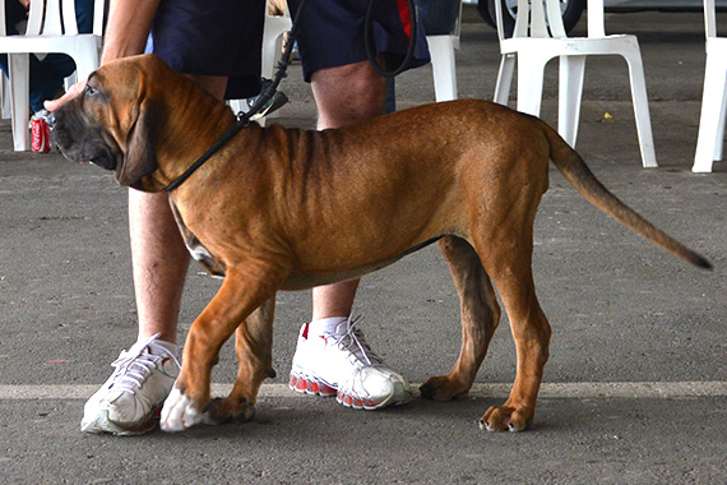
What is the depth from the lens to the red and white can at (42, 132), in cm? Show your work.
Edges: (41, 116), (42, 153)
Actual span across the view ≈ 22.8 cm
Span in the image = √((42 - 41)² + (153 - 116)²) = 37 px
Focal length ≈ 2070 px
Distance = focal length × actual span / span in the image = 2070 × 22.8 / 37 = 1275.6 cm
